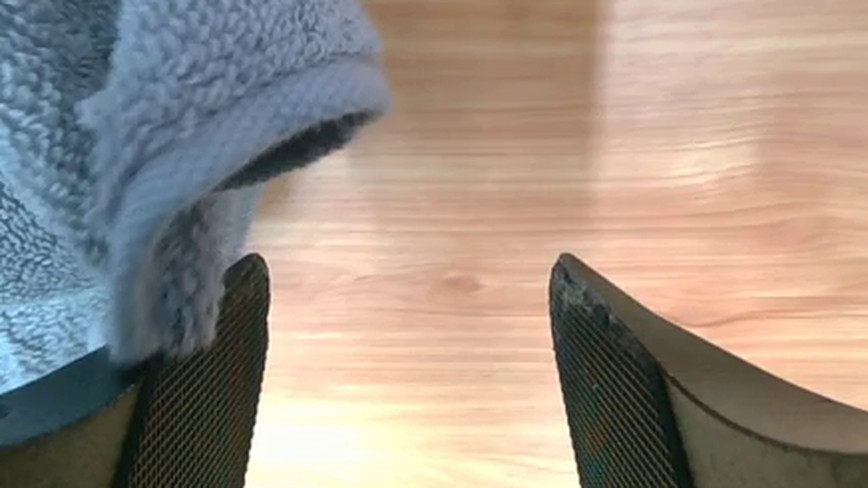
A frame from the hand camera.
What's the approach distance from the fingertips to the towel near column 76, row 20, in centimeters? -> That'd be 1.4 centimeters.
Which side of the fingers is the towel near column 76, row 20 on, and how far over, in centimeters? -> I'd say 5.1 centimeters left.
